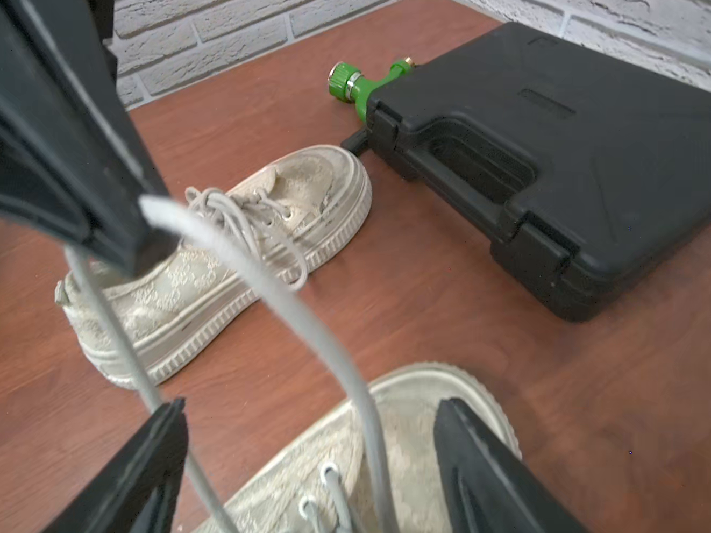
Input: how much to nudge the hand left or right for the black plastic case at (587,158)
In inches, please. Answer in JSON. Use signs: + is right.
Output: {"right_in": 7.0}
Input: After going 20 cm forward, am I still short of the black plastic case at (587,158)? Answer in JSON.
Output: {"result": false}
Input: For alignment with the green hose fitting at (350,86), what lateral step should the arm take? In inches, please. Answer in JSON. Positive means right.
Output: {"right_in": 1.6}
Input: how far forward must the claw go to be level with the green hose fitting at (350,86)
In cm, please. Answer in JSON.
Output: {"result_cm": 37.6}
